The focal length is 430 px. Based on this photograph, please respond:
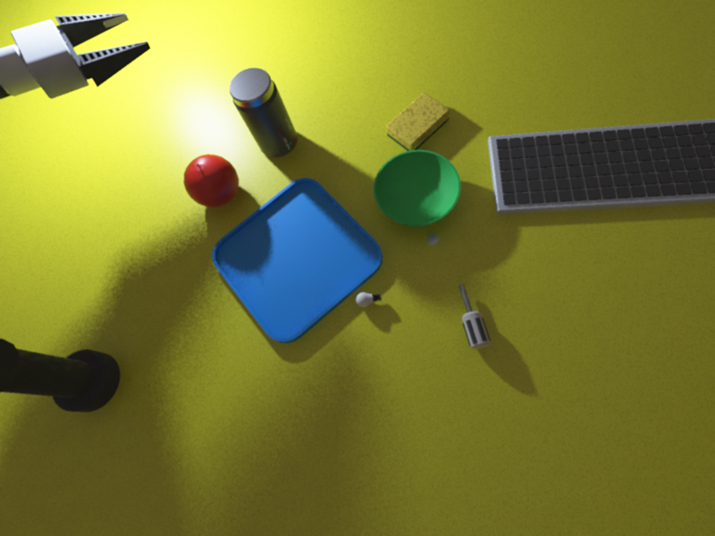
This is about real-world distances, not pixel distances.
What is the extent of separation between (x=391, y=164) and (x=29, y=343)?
2.030ft

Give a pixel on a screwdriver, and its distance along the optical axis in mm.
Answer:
(474, 324), 550 mm

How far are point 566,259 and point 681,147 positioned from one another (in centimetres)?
23.1

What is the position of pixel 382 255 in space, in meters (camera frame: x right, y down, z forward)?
(0.037, -0.018, 0.628)

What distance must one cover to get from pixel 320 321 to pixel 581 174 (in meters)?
0.425

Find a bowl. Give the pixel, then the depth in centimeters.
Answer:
[416,188], 65.4 centimeters

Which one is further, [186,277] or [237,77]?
[186,277]

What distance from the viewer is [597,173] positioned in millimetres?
610

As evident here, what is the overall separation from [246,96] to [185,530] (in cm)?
57.2

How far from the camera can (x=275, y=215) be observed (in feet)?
2.211

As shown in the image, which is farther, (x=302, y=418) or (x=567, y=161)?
(x=567, y=161)

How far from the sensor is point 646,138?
0.618 metres

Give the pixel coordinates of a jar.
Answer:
[263,112]

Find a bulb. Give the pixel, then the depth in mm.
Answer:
[367,298], 590 mm

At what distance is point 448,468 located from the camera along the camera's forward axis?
0.520 metres

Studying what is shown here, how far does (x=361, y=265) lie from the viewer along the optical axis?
624mm

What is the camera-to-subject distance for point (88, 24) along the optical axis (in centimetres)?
61.0

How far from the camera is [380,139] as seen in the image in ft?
2.293

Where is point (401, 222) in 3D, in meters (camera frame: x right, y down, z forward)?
(0.062, -0.064, 0.604)

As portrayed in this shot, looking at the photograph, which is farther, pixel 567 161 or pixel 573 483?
pixel 567 161

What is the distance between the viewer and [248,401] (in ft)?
1.910
